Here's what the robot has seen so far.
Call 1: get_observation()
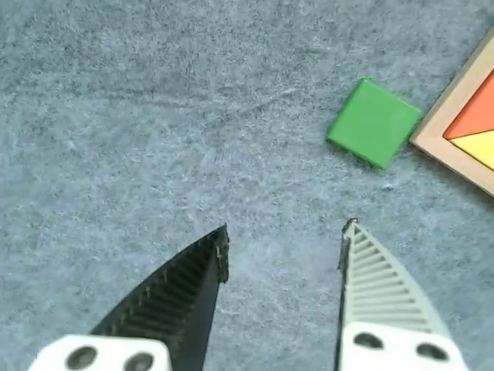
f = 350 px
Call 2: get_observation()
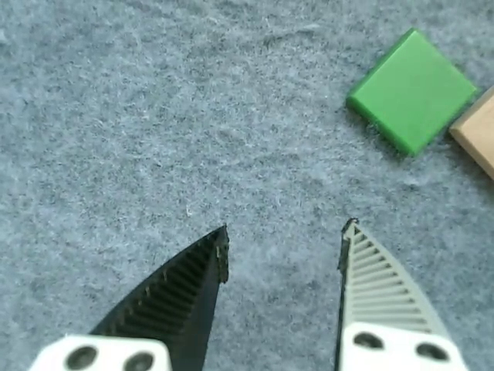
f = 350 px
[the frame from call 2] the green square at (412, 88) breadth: 0.035 m.
